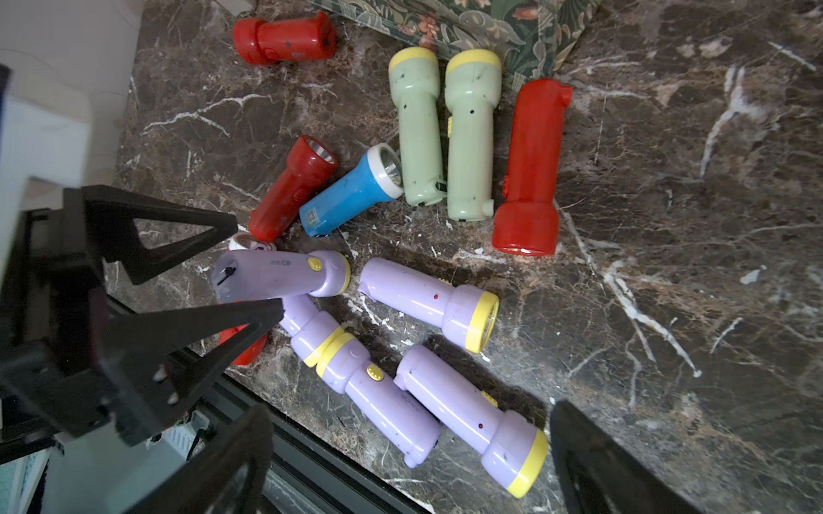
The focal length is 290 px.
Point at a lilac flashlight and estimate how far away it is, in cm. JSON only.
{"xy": [280, 273], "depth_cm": 23.3}
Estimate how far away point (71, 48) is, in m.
0.489
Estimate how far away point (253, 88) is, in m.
0.385
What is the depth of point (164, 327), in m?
0.131
